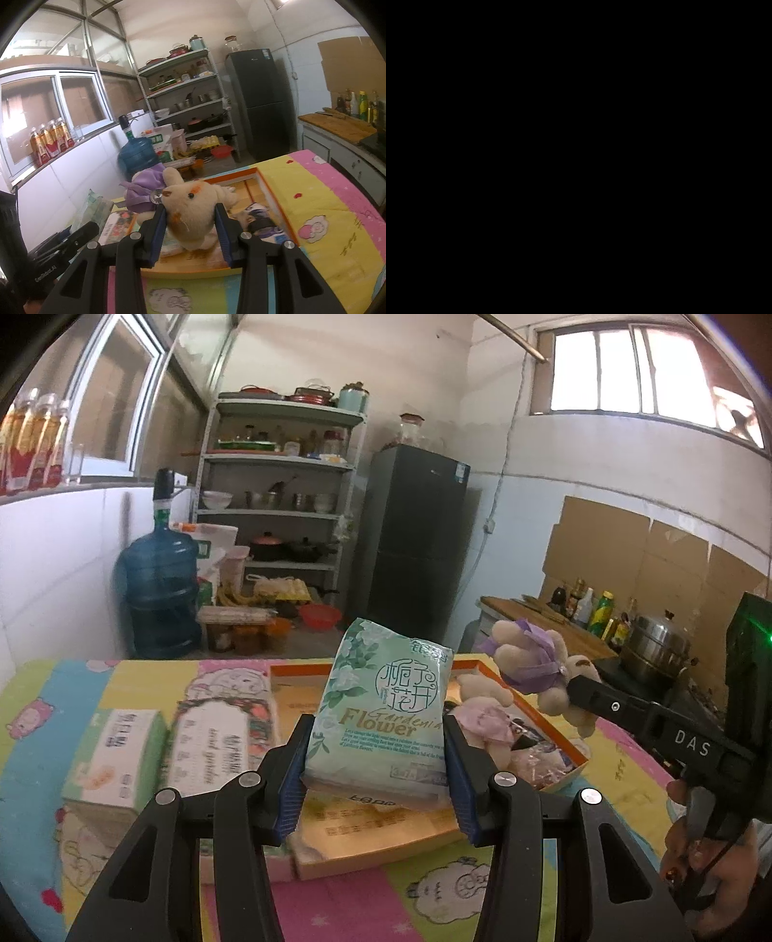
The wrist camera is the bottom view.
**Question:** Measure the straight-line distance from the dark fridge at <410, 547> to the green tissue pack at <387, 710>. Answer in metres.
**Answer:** 1.900 metres

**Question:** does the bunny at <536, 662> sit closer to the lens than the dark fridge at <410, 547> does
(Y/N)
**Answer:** Y

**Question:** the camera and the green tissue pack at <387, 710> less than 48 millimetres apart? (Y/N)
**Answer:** N

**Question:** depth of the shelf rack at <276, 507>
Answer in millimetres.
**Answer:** 1742 millimetres

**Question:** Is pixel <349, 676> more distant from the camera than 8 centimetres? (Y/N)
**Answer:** Y

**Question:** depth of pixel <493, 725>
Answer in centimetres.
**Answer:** 23.2 centimetres

